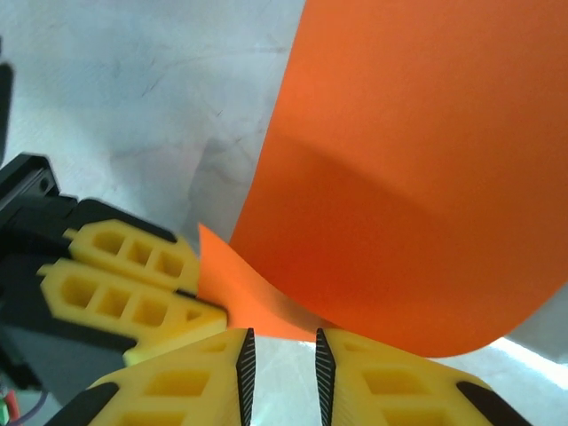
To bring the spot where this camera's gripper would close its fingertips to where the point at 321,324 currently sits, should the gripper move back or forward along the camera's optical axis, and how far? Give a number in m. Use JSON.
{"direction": "forward", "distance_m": 0.030}

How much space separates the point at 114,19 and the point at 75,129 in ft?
0.29

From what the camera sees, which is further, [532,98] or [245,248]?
[245,248]

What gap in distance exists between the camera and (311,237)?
127mm

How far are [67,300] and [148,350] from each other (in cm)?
3.0

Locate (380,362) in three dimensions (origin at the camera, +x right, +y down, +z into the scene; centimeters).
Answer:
(2.0, 3.0, 6.9)

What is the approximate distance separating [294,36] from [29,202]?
0.11 meters

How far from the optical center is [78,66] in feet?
0.70

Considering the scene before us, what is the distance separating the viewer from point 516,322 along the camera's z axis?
9.2 cm

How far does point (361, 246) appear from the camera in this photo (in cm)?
11.5

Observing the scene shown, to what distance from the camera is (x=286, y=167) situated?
128 millimetres

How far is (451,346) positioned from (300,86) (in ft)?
0.31

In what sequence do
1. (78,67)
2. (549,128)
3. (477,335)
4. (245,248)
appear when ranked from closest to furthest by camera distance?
(549,128)
(477,335)
(245,248)
(78,67)

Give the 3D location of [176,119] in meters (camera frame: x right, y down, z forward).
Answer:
(-0.049, -0.045, 0.164)

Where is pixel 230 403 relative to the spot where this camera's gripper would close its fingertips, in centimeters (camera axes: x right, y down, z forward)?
(-1.0, -0.2, -3.1)

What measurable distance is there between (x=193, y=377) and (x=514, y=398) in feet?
0.29

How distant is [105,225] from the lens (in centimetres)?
13.2

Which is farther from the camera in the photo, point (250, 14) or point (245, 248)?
point (245, 248)

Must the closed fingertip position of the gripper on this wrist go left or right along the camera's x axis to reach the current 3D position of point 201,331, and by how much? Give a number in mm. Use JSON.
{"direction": "left", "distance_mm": 30}

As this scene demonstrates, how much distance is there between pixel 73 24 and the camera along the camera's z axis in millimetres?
206

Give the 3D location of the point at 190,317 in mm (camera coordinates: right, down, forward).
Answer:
(-32, 37, 126)

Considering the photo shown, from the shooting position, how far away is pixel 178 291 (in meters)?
0.13

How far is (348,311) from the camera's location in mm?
124

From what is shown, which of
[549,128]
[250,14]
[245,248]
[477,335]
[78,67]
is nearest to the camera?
[549,128]

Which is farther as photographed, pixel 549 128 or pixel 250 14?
pixel 250 14

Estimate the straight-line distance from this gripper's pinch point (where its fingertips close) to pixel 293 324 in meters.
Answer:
0.03

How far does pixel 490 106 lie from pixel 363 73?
36 millimetres
